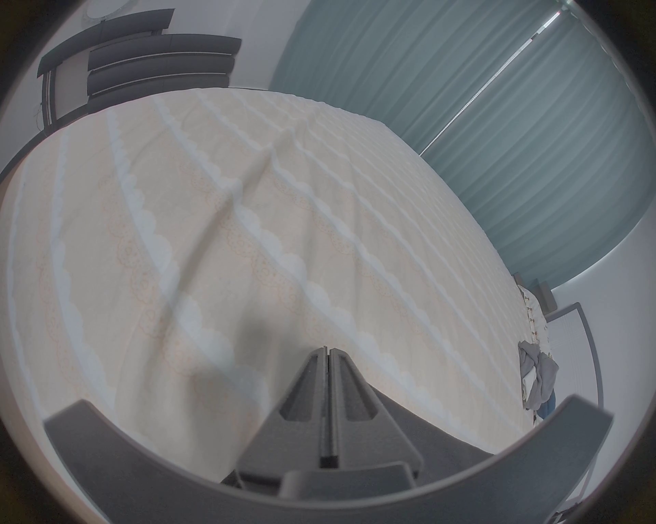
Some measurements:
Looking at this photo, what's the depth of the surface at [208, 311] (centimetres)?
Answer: Approximately 9.3 centimetres.
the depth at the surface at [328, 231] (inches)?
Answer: About 6.8 inches from the camera.
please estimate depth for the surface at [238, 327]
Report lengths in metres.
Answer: Approximately 0.097 metres.
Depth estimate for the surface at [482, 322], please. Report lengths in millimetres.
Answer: About 264 millimetres from the camera.
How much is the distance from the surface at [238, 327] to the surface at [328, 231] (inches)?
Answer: Around 4.6 inches, point to point.
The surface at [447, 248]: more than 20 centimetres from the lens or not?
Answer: Yes
